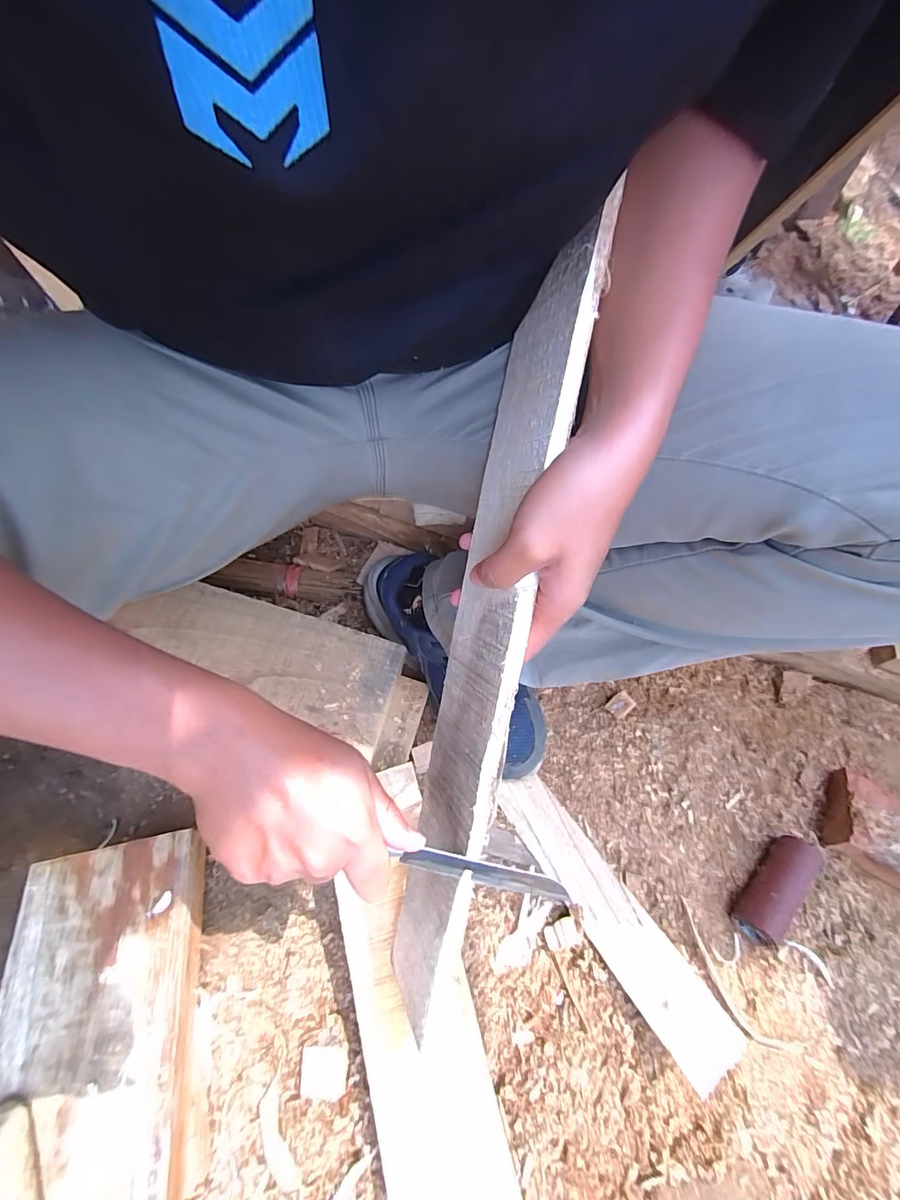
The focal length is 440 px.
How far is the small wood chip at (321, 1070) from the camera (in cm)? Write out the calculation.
Edges: (324, 1045), (324, 1102)
Physical span ≈ 4.7 cm
Span in the image = 1102 − 1045 = 57 px
Distance from the camera = focal length × physical span / span in the image = 440 × 4.7 / 57 = 36.3 cm
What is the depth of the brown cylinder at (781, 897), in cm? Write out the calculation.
Edges: (805, 839), (751, 938)
Physical span ≈ 11.1 cm
Span in the image = √((805 − 751)² + (938 − 839)²) = 113 px
Distance from the camera = focal length × physical span / span in the image = 440 × 11.1 / 113 = 43.2 cm
